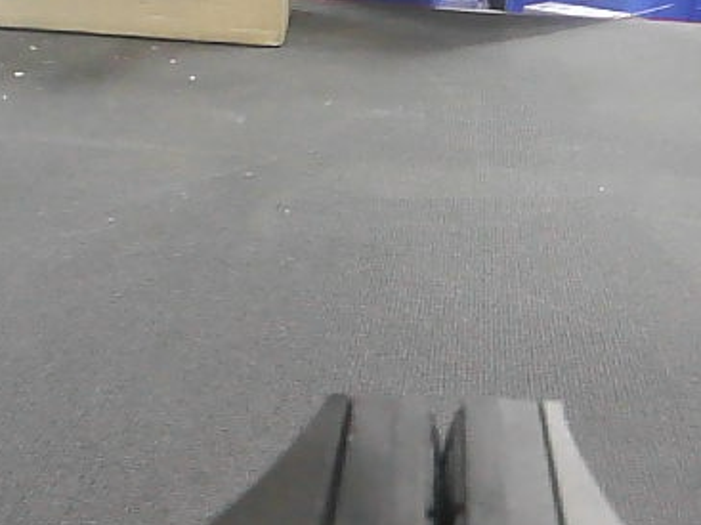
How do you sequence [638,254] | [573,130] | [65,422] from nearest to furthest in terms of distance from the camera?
[65,422]
[638,254]
[573,130]

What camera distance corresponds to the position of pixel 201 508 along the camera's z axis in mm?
311

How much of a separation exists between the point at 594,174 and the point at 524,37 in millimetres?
512

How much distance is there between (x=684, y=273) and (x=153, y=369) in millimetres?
287

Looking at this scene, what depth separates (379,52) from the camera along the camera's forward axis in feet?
3.259

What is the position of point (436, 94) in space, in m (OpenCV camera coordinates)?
(0.077, -0.151, 0.849)

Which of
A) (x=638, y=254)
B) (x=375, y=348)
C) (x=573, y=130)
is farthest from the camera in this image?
(x=573, y=130)

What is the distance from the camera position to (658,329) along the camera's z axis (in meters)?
0.443

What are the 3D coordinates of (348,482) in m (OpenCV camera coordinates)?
(0.000, 0.022, 0.094)

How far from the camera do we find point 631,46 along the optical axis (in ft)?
3.639

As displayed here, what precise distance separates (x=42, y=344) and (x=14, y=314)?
3.3 centimetres

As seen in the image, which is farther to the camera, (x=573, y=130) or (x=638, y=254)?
(x=573, y=130)

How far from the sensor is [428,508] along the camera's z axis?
91 mm

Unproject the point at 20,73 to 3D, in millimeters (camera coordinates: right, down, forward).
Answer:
(-282, -163, 842)

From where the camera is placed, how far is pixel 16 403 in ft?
1.209

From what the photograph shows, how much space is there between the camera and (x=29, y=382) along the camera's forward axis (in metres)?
0.384

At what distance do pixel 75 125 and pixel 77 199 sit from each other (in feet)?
0.523

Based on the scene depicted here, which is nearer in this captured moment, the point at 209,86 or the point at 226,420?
the point at 226,420

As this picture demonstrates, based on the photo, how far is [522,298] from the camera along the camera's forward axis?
0.469 meters

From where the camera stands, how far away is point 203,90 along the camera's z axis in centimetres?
81.6

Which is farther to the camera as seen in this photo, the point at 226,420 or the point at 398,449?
the point at 226,420

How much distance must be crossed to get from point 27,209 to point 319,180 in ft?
0.574

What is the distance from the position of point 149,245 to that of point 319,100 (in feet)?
1.088
